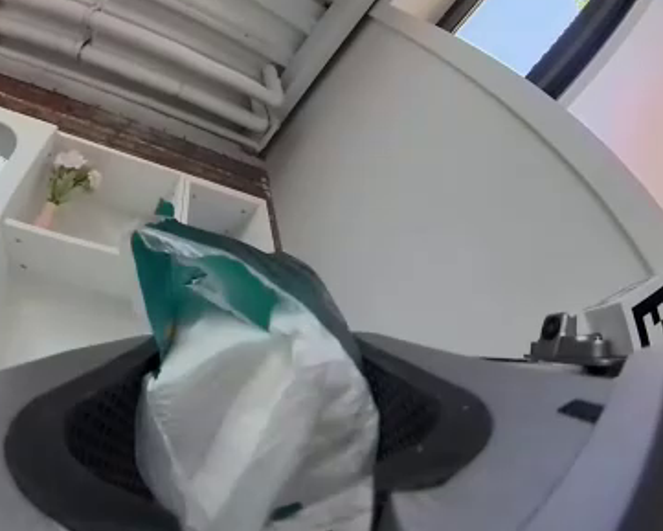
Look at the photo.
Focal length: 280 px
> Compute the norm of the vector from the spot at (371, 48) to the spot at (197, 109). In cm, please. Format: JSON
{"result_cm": 91.1}
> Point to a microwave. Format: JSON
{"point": null}
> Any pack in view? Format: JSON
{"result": true}
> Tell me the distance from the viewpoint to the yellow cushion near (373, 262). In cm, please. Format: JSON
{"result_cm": null}
